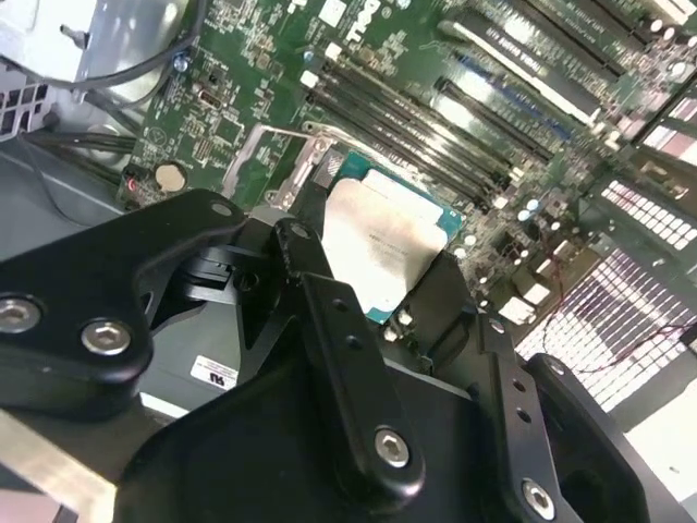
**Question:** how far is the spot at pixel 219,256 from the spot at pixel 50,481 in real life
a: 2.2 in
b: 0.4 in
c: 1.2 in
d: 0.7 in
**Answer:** a

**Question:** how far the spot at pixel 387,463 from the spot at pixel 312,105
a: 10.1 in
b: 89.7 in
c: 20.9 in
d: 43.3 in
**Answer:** a

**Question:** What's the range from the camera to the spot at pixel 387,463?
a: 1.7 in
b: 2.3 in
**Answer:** b

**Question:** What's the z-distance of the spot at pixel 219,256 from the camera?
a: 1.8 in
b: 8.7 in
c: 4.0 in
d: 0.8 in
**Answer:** c

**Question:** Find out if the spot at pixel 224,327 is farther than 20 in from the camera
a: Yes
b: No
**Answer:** b

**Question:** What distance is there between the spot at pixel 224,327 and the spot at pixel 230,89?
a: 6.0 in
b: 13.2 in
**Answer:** a

